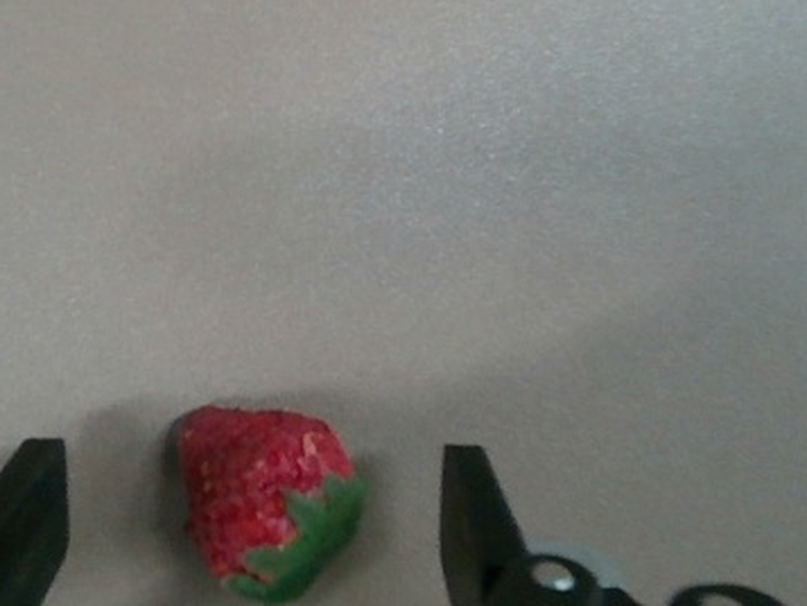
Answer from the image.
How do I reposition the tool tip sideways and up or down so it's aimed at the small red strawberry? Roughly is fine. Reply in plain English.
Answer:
You point straight at the small red strawberry after moving 1cm right and 1cm up.
